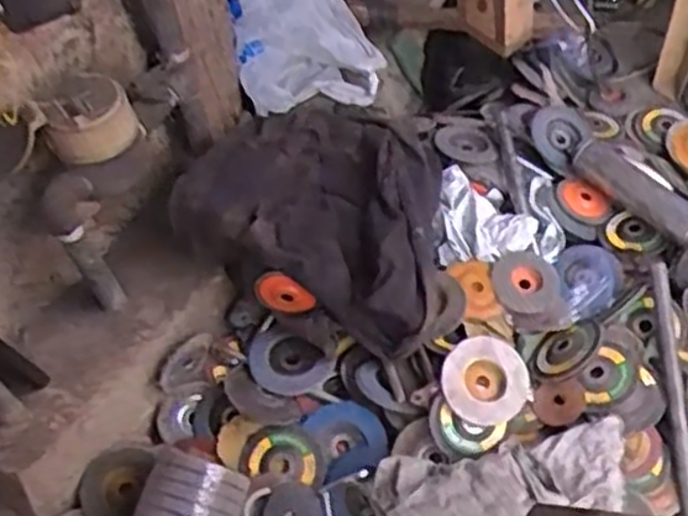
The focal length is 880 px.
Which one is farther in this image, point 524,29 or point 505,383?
point 524,29

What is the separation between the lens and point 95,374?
39.67 inches

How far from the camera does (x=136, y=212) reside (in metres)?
1.12

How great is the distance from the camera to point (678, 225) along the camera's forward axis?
106.1 cm

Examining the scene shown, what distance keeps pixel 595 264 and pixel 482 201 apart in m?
0.17

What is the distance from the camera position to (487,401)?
3.122ft

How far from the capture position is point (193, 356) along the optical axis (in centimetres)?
104.7

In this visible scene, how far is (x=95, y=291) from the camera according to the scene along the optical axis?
1067mm

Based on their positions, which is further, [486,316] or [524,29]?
[524,29]

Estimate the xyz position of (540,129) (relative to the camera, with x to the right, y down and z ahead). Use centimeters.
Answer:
(27.5, -18.1, 121.3)

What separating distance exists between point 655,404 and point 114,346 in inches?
24.38

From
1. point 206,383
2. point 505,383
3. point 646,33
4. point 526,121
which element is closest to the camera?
point 505,383

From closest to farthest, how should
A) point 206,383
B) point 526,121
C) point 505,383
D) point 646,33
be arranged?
point 505,383 → point 206,383 → point 526,121 → point 646,33

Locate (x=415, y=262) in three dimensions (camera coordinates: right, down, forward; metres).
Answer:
(0.081, 0.005, 0.985)

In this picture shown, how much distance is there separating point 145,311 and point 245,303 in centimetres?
11.4

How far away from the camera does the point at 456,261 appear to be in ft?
3.65

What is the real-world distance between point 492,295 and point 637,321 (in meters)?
0.18

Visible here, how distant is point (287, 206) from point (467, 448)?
34.0 cm

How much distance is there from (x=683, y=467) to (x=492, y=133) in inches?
20.71

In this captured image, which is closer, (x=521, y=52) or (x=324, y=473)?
(x=324, y=473)

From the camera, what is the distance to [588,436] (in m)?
0.91

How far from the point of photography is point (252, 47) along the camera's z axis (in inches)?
47.28

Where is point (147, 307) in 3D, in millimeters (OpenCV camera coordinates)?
(-227, 58, 1061)
